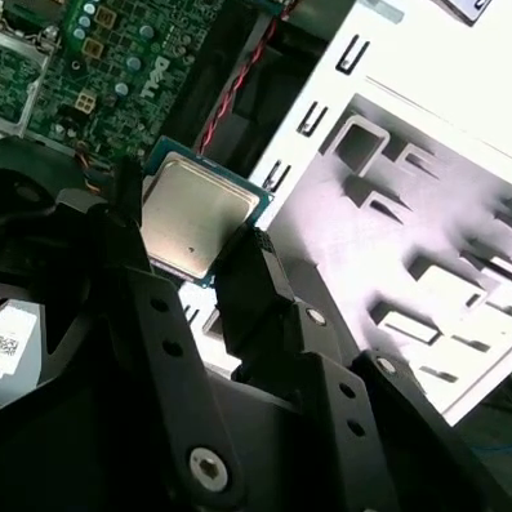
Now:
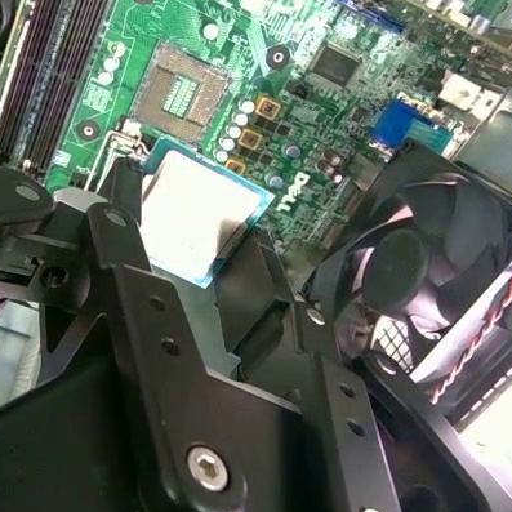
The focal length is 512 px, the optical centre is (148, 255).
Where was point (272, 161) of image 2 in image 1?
[132, 44]
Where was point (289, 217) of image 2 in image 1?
[154, 104]
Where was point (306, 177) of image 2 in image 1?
[166, 62]
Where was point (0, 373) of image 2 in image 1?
out of view
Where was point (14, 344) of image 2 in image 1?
out of view
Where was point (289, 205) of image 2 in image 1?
[152, 92]
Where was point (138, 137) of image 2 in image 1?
[0, 13]
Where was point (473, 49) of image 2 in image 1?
out of view
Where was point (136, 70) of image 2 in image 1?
out of view
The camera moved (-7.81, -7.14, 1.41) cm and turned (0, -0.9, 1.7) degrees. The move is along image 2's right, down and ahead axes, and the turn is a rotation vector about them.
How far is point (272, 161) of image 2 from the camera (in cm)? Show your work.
Same point in image 1: (132, 44)
Lens distortion: small
With the camera's turn undone = (132, 44) rotated by (0, 0.9, -1.7) degrees = (134, 45)
Parallax in x = 134 − 272 = -138 px
Pixels from centre = 134 − 148 = -14 px
Depth = (focal length × move right − pixels from centre × move ahead) / parallax = (512 × (-7.81) − (-14) × 1.41) / (-138) = (-3998.72 − (-19.74)) / (-138) = -3978.98 / (-138) = 28.8 cm
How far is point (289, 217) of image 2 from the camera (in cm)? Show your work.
Same point in image 1: (154, 104)
Lens distortion: small
With the camera's turn undone = (154, 104) rotated by (0, 0.9, -1.7) degrees = (158, 104)
Parallax in x = 158 − 289 = -131 px
Pixels from centre = 158 − 148 = 10 px
Depth = (focal length × move right − pixels from centre × move ahead) / parallax = (512 × (-7.81) − 10 × 1.41) / (-131) = (-3998.72 − 14.1) / (-131) = -4012.82 / (-131) = 30.6 cm
